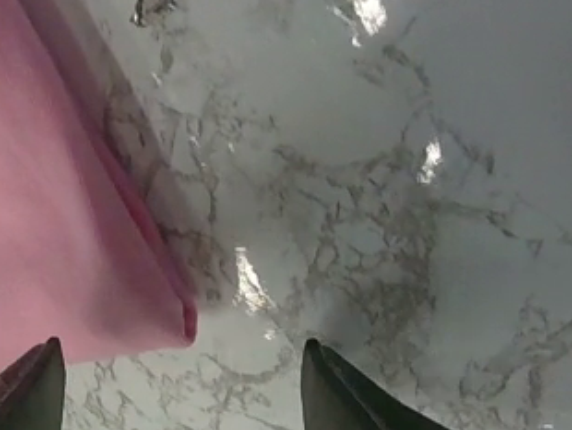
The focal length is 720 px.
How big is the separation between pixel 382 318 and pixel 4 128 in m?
0.087

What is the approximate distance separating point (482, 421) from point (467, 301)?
2.7 centimetres

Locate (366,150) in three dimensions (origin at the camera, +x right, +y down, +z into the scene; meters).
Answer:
(0.013, -0.011, 0.129)

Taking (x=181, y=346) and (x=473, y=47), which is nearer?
(x=473, y=47)

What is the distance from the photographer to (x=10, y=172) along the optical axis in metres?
0.154

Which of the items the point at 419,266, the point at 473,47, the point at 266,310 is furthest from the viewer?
the point at 266,310

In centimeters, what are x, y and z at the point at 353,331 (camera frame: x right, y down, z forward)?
(1.3, 2.4, 14.7)

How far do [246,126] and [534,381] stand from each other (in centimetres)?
7.0

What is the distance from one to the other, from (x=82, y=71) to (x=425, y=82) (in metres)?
0.071

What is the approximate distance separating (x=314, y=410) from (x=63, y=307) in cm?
6.7

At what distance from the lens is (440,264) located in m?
0.133

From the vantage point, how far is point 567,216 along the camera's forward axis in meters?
0.119

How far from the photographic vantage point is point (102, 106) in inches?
5.89

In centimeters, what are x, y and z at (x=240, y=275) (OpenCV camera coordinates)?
(-1.0, 1.3, 15.4)

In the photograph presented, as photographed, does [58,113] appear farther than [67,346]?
No

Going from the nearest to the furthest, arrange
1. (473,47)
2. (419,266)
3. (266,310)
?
(473,47) < (419,266) < (266,310)

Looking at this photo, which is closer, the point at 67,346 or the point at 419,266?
the point at 419,266

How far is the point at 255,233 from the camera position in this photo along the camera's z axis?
0.483 feet

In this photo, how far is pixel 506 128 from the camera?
4.62 inches

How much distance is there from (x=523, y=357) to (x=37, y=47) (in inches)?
4.31

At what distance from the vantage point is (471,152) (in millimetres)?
121

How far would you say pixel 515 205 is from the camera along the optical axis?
0.400ft

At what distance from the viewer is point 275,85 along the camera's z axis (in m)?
0.131
